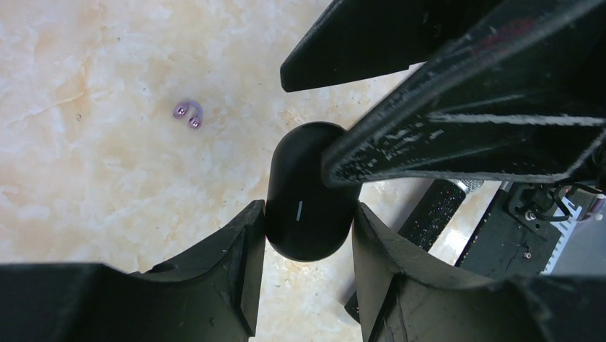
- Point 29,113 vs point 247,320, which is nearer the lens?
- point 247,320
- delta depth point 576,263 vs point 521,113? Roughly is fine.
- 341 millimeters
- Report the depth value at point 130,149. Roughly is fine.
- 311 millimeters
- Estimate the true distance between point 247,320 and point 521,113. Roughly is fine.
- 105 millimeters
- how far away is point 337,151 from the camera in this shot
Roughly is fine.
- 90 millimeters
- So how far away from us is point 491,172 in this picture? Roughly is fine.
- 100 millimeters
